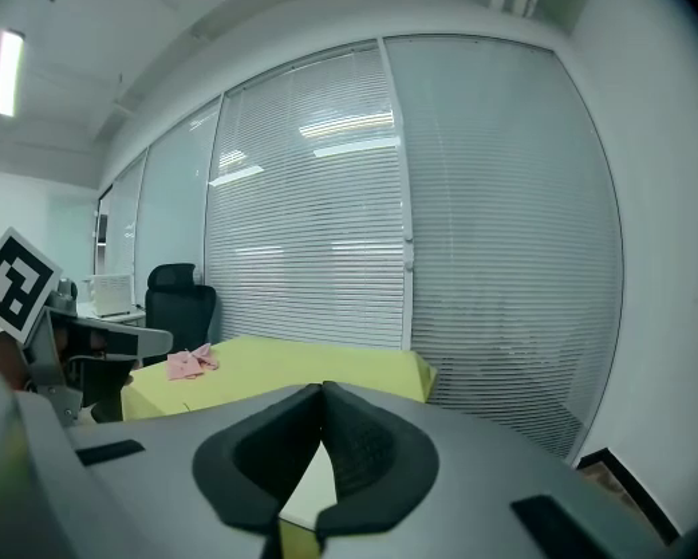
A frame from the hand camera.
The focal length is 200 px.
Verify: pixel (197, 300) has smaller depth from the camera than pixel (499, 275).
nope
How far away does pixel (166, 243) sit from the point where this was shot in m? Round it.
1.06 m
distance camera pixel (181, 146)
Use m. Round it.
1.07 m
Tell me how far it is between pixel (415, 148) and pixel (499, 275). Use m. Round it.
0.60 m
What's the distance to pixel (397, 335) from the camera position in m? Round it.
0.76 m
